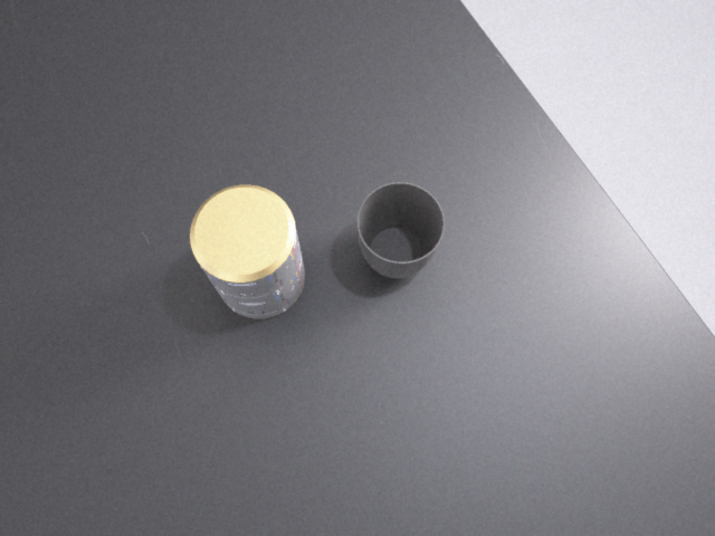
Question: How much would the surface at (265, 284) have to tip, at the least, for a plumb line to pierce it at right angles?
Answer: approx. 90°

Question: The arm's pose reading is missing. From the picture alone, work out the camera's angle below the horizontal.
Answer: approx. 71°

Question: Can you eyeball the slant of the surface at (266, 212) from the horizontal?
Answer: approx. 0°

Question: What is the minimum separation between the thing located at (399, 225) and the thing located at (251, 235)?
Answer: approx. 46 mm

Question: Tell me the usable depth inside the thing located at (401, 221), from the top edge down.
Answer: approx. 68 mm

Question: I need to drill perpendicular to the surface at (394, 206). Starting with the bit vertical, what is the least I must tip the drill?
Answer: approx. 81°

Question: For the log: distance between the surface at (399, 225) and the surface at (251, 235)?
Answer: approx. 160 mm

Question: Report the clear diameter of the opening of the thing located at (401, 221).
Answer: approx. 65 mm

